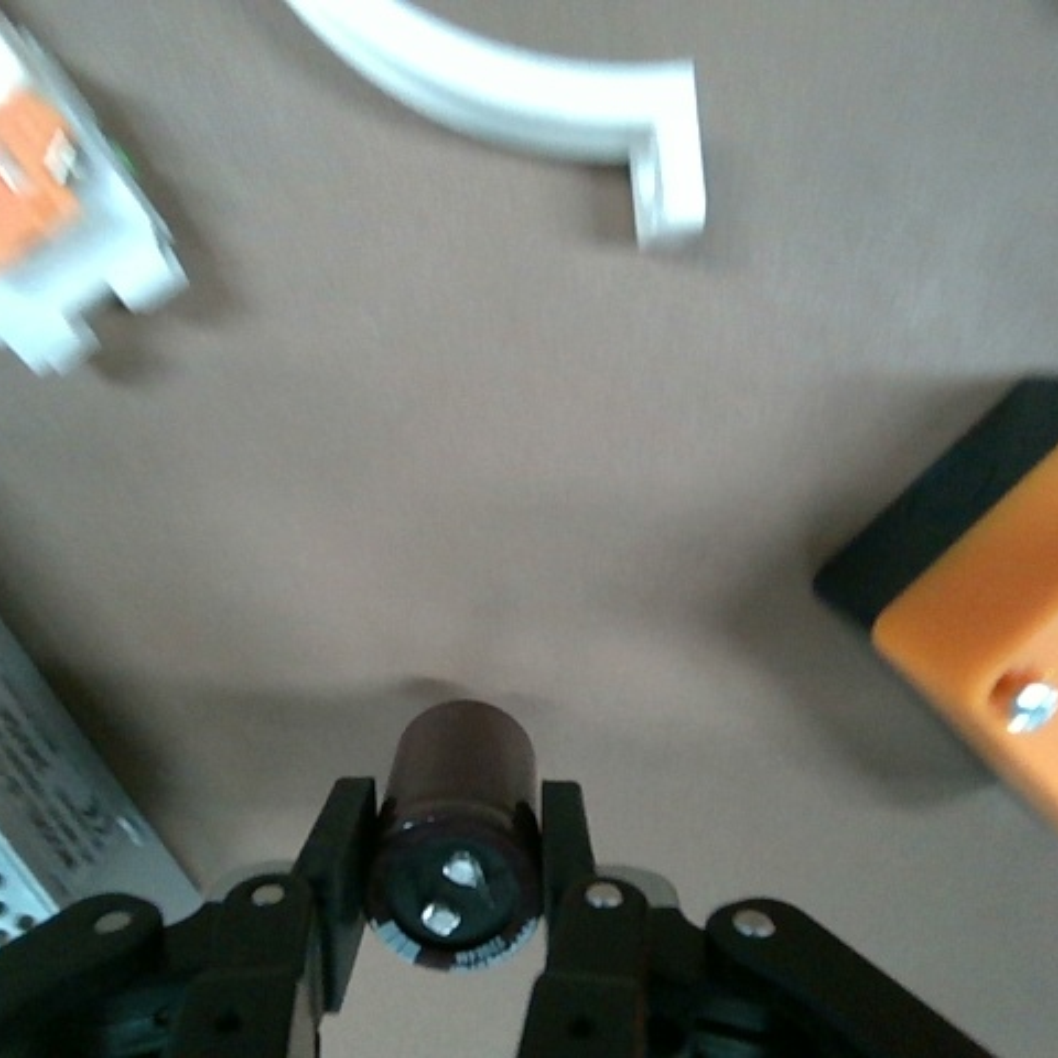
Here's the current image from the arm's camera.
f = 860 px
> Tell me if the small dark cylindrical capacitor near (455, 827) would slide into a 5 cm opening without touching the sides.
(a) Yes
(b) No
(a) Yes
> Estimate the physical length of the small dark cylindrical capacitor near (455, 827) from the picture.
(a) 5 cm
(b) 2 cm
(a) 5 cm
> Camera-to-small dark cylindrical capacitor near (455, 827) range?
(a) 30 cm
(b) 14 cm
(b) 14 cm
